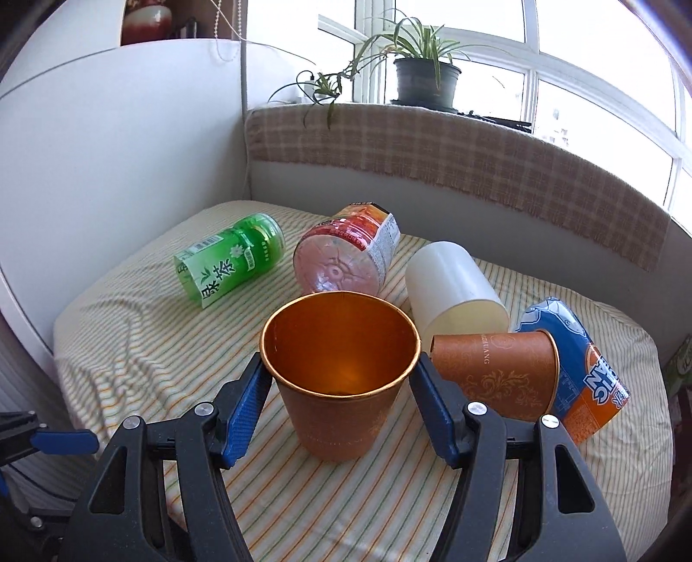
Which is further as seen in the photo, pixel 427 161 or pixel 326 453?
pixel 427 161

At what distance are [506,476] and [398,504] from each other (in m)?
0.08

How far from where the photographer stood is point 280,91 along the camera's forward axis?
55.2 cm

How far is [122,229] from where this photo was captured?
1.197 ft

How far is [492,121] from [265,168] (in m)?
0.59

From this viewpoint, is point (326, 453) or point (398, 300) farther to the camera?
point (398, 300)

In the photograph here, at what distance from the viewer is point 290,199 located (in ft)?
1.90

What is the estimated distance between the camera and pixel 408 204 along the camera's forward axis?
0.46 metres

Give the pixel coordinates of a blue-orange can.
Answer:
(579,372)

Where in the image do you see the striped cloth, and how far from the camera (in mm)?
[129,345], 202 mm

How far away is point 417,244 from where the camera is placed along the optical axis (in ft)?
1.20

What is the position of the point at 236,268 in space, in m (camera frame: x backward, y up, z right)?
(-0.253, 0.019, -0.105)

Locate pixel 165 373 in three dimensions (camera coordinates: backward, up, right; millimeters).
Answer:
(-184, -73, -150)

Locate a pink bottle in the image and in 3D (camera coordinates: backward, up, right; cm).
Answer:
[346,255], at (-21.3, 2.6, 0.4)

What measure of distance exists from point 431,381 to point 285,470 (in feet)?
0.38

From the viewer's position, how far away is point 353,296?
0.445ft

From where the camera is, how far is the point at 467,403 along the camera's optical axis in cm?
7.6

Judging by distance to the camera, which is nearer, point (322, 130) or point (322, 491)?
point (322, 491)

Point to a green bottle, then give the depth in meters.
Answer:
(229, 259), 0.246 meters

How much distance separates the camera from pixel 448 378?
0.466 feet

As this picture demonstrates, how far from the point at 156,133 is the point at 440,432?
0.58m

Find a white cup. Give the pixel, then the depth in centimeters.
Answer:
(454,285), 17.9 centimeters
